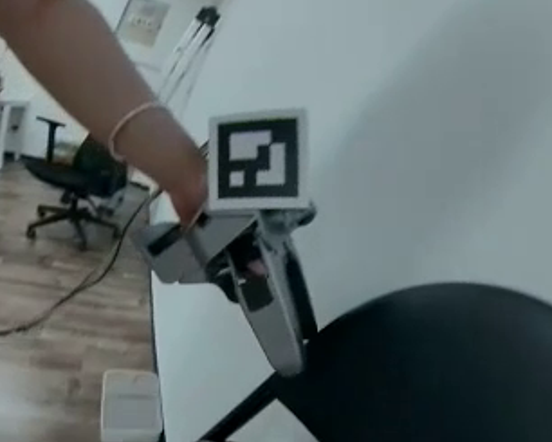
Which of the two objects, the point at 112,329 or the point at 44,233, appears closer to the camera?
the point at 112,329

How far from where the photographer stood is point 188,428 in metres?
0.539

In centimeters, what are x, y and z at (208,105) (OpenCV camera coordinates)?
(-31.4, -57.7, 135.1)

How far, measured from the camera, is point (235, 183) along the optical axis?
0.194m

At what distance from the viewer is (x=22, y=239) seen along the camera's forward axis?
130.8cm

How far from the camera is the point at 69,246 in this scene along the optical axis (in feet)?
4.769

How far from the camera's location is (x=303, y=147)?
0.631 feet

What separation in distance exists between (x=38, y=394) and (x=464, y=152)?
46.18 inches

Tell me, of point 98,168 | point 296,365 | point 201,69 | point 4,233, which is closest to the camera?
point 296,365

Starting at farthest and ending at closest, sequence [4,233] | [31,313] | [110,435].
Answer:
[4,233] → [31,313] → [110,435]

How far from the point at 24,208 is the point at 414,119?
2.439m

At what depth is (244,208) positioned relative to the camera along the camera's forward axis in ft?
0.628

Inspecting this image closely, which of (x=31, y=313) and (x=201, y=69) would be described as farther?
(x=201, y=69)

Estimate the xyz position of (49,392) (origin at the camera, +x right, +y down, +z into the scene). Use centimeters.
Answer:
(-75.8, 51.5, 59.5)

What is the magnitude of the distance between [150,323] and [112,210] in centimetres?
135.5

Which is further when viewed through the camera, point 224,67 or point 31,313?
point 224,67

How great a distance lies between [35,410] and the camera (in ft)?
1.675

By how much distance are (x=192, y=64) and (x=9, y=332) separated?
2374mm

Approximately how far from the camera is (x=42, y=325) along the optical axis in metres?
0.832

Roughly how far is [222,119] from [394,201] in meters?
0.206

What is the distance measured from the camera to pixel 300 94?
568 mm

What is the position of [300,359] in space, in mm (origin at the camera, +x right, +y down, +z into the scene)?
(21, 103, 188)

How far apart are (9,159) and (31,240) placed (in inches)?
82.45
